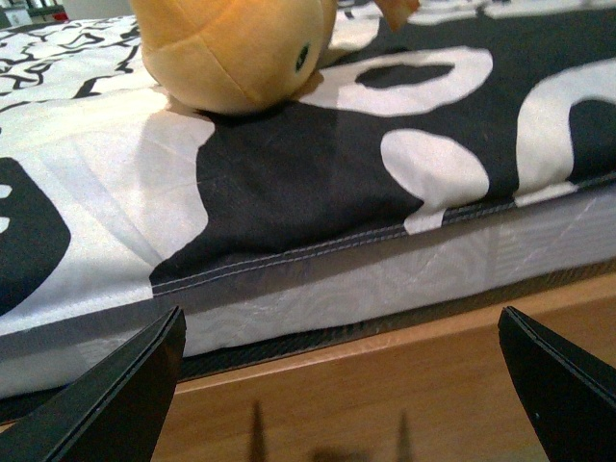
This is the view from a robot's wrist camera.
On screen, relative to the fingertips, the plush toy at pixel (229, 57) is higher.
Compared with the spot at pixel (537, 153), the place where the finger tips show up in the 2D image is lower.
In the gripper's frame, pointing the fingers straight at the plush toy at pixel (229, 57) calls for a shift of 4.4cm to the left and 5.3cm up.
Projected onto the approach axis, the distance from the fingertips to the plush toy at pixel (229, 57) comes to 11.3cm.
